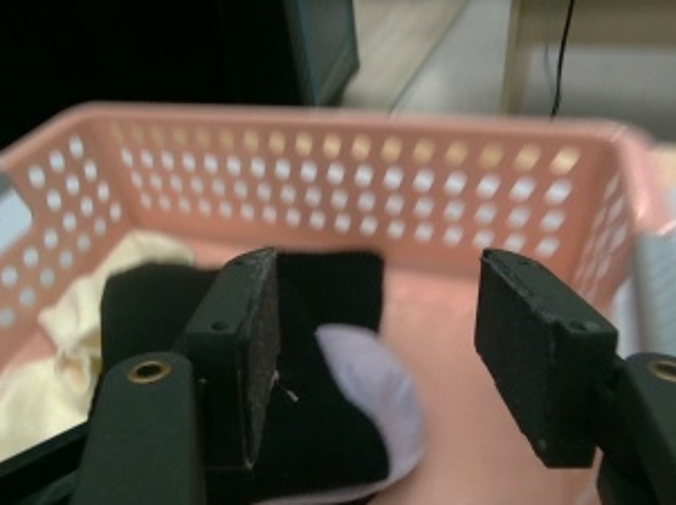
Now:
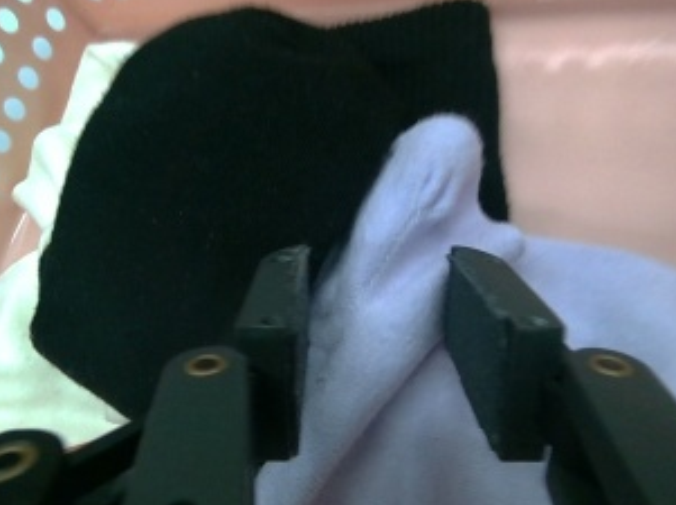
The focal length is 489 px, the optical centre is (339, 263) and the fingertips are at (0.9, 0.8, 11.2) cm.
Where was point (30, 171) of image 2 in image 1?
[59, 302]
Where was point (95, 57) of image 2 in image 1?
[134, 239]
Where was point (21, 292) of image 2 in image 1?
[24, 383]
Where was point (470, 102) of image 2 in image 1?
[363, 311]
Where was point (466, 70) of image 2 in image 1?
[363, 293]
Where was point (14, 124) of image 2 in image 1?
[61, 268]
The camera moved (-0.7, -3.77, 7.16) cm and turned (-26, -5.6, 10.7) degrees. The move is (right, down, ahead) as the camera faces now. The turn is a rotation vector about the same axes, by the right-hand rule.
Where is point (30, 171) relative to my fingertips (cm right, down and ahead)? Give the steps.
Same point in image 1: (59, 302)
Lens distortion: small
Without the rotation = (59, 302) rotated by (26, 5.6, -10.7) degrees = (100, 125)
Parallax in x = 100 - 30 = 70 px
Pixels from centre = 100 - 339 = -239 px
Depth = (focal length * move right - pixels from centre * move ahead) / parallax = (489 * (-0.7) - (-239) * 7.16) / 70 = (-342.3 - (-1711.24)) / 70 = 1368.94 / 70 = 19.6 cm
Right of the camera = (x - centre x) * depth / focal length = (30 - 339) * 19.6 / 489 = -12.4 cm
Down from the camera = (y - centre y) * depth / focal length = (171 - 263) * 19.6 / 489 = -3.7 cm
From the fingertips = (right, down, depth) - fingertips = (-12.4, -3.7, 19.6) - (0.9, 0.8, 11.2) = (-13.3, -4.5, 8.4) cm
Between the fingers? no
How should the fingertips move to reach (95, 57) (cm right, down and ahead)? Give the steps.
Same point in image 1: (134, 239)
Lens distortion: small
Without the rotation = (134, 239) rotated by (26, 5.6, -10.7) degrees = (146, 42)
Parallax in x = 146 - 95 = 51 px
Pixels from centre = 146 - 339 = -193 px
Depth = (focal length * move right - pixels from centre * move ahead) / parallax = (489 * (-0.7) - (-193) * 7.16) / 51 = (-342.3 - (-1381.88)) / 51 = 1039.58 / 51 = 20.4 cm
Right of the camera: about -10.3 cm
Down from the camera: about -8.7 cm
From the fingertips = (right, down, depth) - fingertips = (-10.3, -8.7, 20.4) - (0.9, 0.8, 11.2) = (-11.2, -9.5, 9.2) cm
Between the fingers? no
